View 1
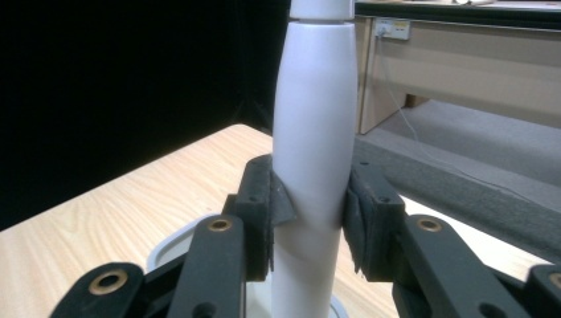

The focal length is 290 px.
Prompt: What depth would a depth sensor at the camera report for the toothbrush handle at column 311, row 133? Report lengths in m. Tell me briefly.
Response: It's 0.083 meters away.

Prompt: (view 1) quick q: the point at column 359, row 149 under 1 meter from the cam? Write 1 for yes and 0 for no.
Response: 0

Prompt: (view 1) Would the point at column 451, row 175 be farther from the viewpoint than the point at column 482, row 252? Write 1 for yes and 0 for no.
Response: 1

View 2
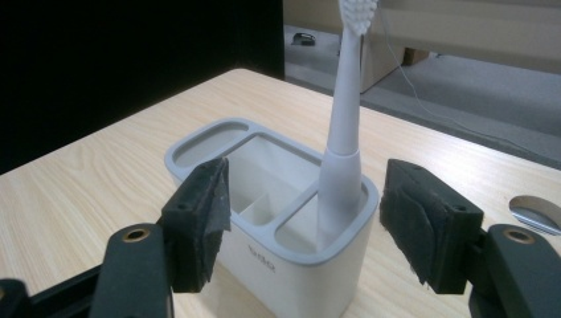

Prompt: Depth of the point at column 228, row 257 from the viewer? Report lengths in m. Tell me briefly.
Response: Around 0.225 meters.

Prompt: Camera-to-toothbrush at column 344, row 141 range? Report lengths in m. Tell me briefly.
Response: 0.135 meters from the camera.

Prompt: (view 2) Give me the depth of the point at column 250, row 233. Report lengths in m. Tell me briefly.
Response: It's 0.153 meters away.

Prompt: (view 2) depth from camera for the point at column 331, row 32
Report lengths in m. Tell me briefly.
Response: Approximately 1.622 meters.

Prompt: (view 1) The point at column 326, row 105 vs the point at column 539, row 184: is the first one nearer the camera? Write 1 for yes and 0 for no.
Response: 1

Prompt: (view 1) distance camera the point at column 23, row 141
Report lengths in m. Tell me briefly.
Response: That's 0.711 meters.

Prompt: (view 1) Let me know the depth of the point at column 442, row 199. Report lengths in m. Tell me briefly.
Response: It's roughly 1.235 meters from the lens.

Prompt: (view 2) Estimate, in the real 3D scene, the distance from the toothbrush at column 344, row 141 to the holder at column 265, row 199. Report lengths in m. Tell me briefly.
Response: My estimate is 0.152 meters.

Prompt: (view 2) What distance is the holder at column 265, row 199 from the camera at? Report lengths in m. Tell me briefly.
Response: Depth: 0.273 meters.

